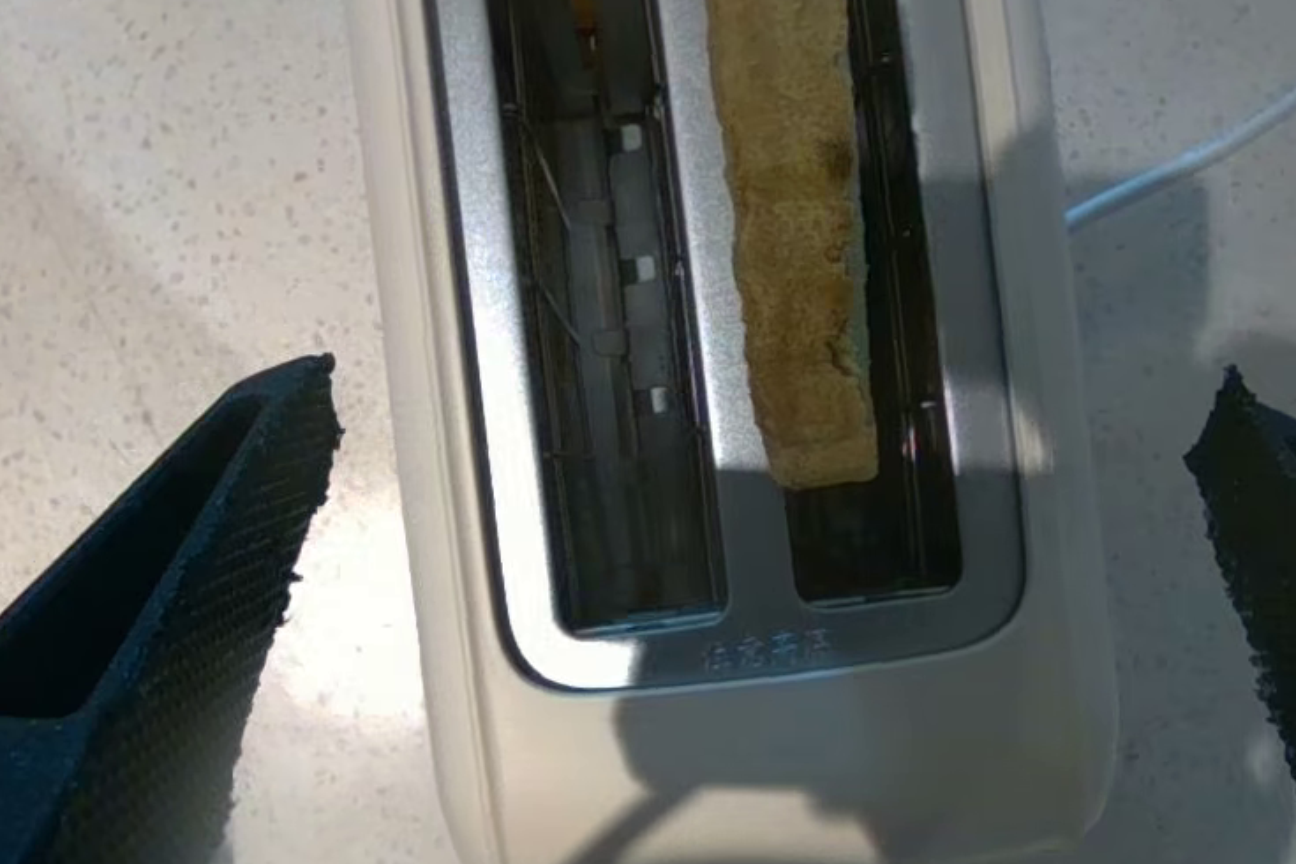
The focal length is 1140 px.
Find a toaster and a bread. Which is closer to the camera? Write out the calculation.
Toaster: at (769, 681), depth ≈ 20.1 cm
Bread: at (792, 157), depth ≈ 13.9 cm
Depths: 13.9 < 20.1
Answer: bread
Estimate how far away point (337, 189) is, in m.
0.368
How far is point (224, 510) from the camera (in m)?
0.096
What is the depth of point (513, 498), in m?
0.204
